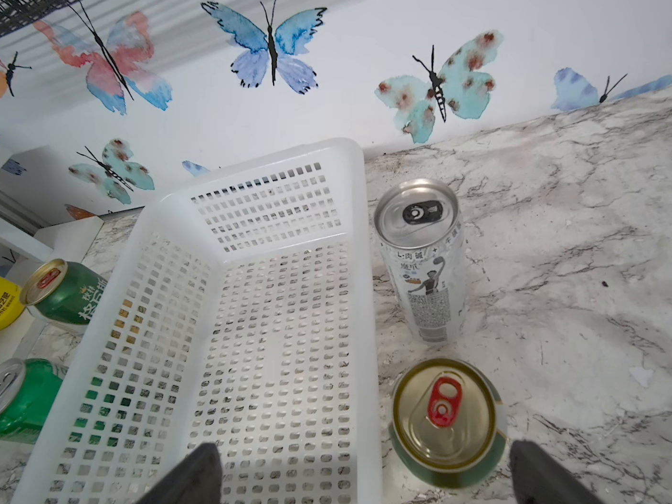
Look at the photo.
what depth is the white basket at x=226, y=349 at
Answer in centimetres. Tell me briefly.
Answer:
Estimated at 36.2 cm.
Roughly how far is the white basket at x=226, y=349 from the tall silver can at x=417, y=212 in the actual scene (centimetres)? Tell me briefly.
Answer:
Roughly 26.9 cm.
What's the gold-topped can at x=449, y=421's width (centimetres)? Tell me briefly.
Answer:
I'd estimate 5.7 cm.
